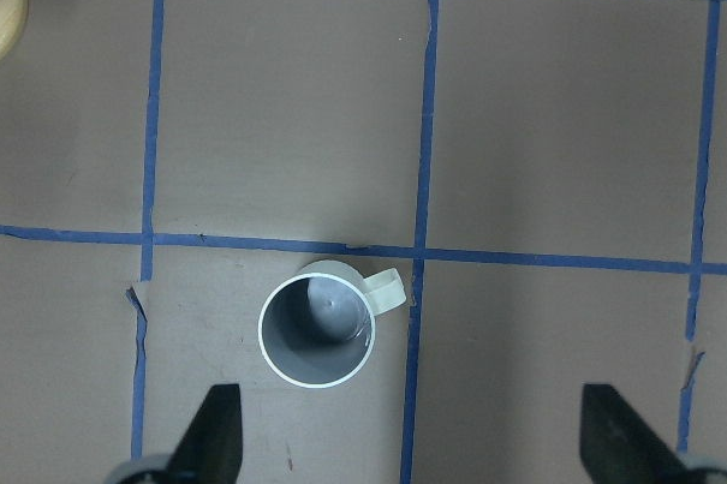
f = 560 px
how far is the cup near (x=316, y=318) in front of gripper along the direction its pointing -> 0.325 m.
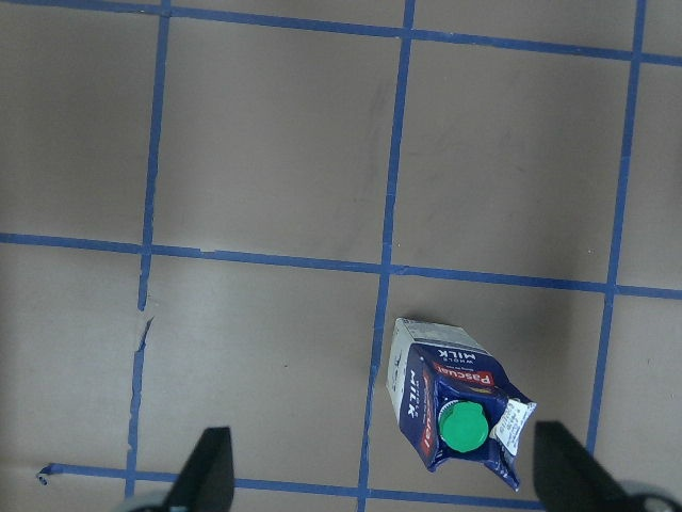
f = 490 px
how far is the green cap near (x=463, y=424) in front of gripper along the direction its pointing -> 0.159 m.
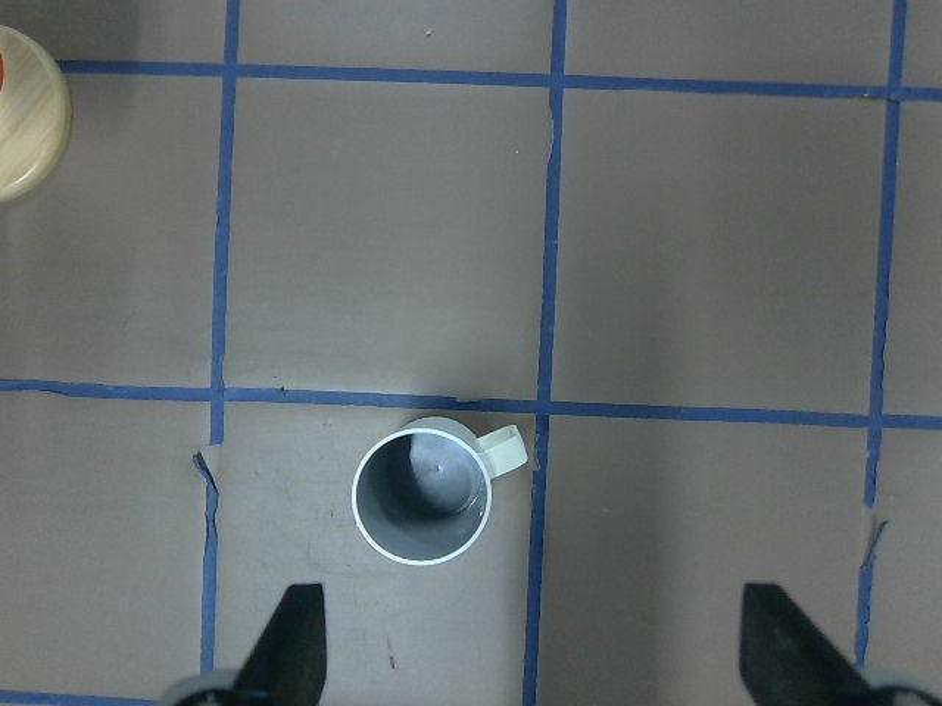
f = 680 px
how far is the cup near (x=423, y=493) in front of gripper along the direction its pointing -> 0.337 m.
